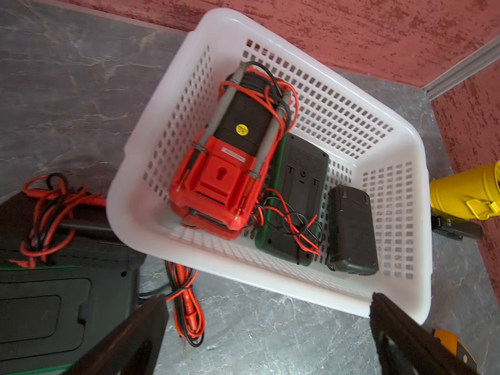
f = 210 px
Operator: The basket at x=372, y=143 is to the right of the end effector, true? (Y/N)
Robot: Y
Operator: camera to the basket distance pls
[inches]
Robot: approximately 14.0 inches
